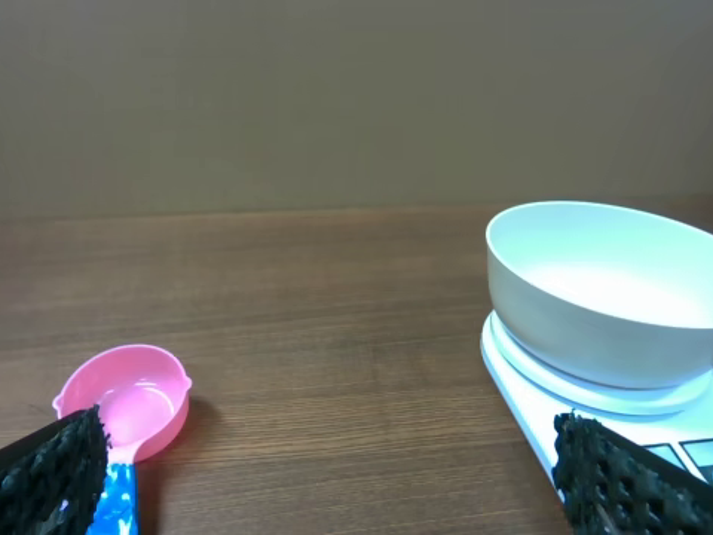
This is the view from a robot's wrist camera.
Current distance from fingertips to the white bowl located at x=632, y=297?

The gap is 353 millimetres.

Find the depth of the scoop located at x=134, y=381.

The scoop located at x=134, y=381 sits about 323 millimetres away.

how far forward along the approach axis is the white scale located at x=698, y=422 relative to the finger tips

I'd say 149 millimetres.

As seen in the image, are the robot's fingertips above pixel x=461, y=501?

Yes.

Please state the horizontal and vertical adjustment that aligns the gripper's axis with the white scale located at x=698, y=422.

It's 218 millimetres to the right and 139 millimetres down.

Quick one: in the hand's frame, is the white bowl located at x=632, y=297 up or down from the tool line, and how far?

The TCP, moving up or down in the gripper's own frame to center on the white bowl located at x=632, y=297, needs to go 110 millimetres down.

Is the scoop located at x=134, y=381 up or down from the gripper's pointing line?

For pointing at the scoop located at x=134, y=381, the required vertical shift in gripper coordinates is down.

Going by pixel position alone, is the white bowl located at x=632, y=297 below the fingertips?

No.

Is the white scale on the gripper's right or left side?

Right, I think.

